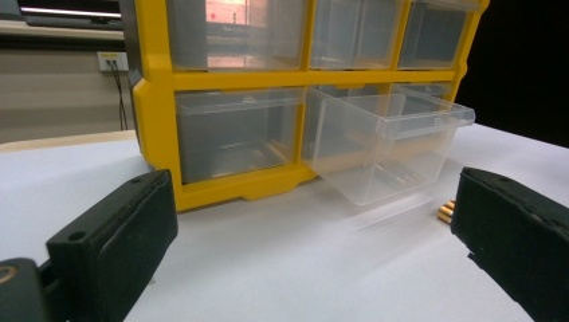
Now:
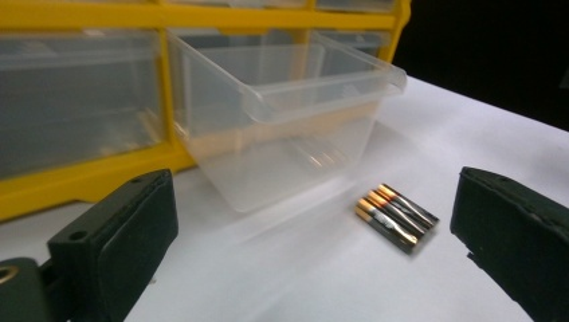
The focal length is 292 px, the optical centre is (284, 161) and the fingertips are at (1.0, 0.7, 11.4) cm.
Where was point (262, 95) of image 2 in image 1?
[390, 122]
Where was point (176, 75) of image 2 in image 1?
[310, 116]
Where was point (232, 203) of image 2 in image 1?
[354, 200]
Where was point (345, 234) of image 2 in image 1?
[432, 230]
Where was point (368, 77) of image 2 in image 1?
[448, 113]
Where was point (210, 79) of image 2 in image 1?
[339, 117]
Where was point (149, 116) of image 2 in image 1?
[276, 145]
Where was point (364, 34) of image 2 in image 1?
[431, 85]
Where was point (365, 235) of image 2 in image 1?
[448, 232]
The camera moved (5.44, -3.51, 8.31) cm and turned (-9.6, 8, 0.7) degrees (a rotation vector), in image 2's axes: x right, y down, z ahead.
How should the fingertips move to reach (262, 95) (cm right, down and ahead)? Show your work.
In image 1: (390, 122)
Lens distortion: small
With the camera's turn undone = (390, 122) rotated by (9.6, -8, -0.7) degrees = (348, 72)
Shift in x = 348 - 262 = 86 px
Pixels from centre = 348 - 284 = 64 px
Depth = (focal length * move right - pixels from centre * move ahead) / shift = (292 * 5.44 - 64 * 8.31) / 86 = (1588.48 - 531.84) / 86 = 1056.64 / 86 = 12.3 cm
Right of the camera = (x - centre x) * depth / focal length = (262 - 284) * 12.3 / 292 = -0.9 cm
Down from the camera = (y - centre y) * depth / focal length = (95 - 161) * 12.3 / 292 = -2.8 cm
From the fingertips = (right, down, depth) - fingertips = (-0.9, -2.8, 12.3) - (1.0, 0.7, 11.4) = (-1.9, -3.5, 0.9) cm
Between the fingers? no
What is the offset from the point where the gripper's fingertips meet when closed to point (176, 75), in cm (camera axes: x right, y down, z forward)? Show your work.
In image 1: (310, 116)
Lens distortion: small
With the camera's turn undone = (310, 116) rotated by (9.6, -8, -0.7) degrees = (268, 64)
Shift in x = 268 - 176 = 92 px
Pixels from centre = 268 - 284 = -16 px
Depth = (focal length * move right - pixels from centre * move ahead) / shift = (292 * 5.44 - (-16) * 8.31) / 92 = (1588.48 - (-132.96)) / 92 = 1721.44 / 92 = 18.7 cm
Right of the camera = (x - centre x) * depth / focal length = (176 - 284) * 18.7 / 292 = -6.9 cm
Down from the camera = (y - centre y) * depth / focal length = (75 - 161) * 18.7 / 292 = -5.5 cm
From the fingertips = (right, down, depth) - fingertips = (-6.9, -5.5, 18.7) - (1.0, 0.7, 11.4) = (-7.9, -6.2, 7.3) cm
Between the fingers? no
